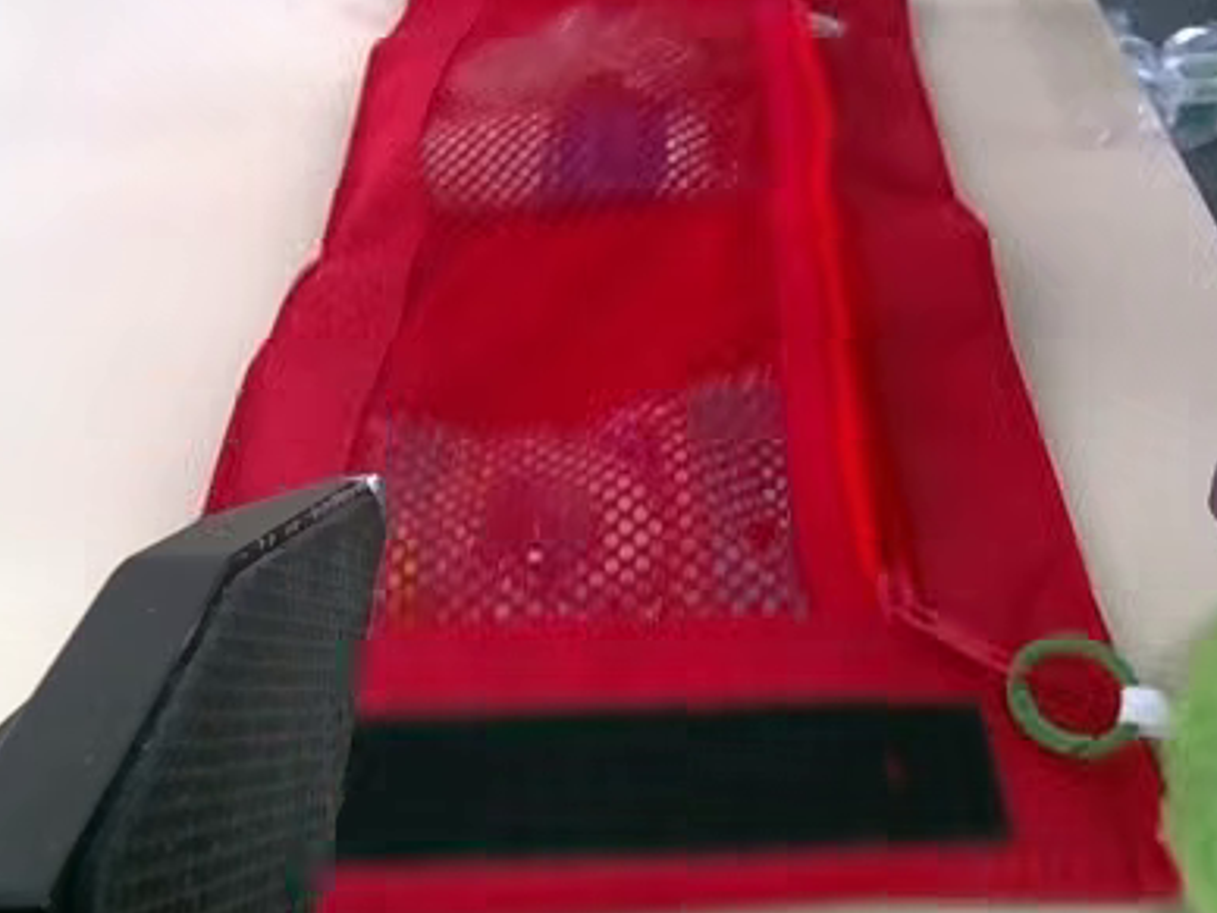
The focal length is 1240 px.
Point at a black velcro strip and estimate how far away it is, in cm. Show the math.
Position in the image: (760, 779)
Opposite edges: (669, 714), (673, 852)
Size in the image = √((673 - 669)² + (852 - 714)²) = 138 px
Physical size ≈ 2.3 cm
Distance from the camera = focal length · physical size / size in the image = 1240 · 2.3 / 138 = 20.7 cm
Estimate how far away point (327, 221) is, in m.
0.34
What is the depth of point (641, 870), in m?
0.19
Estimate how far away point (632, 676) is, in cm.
21.6
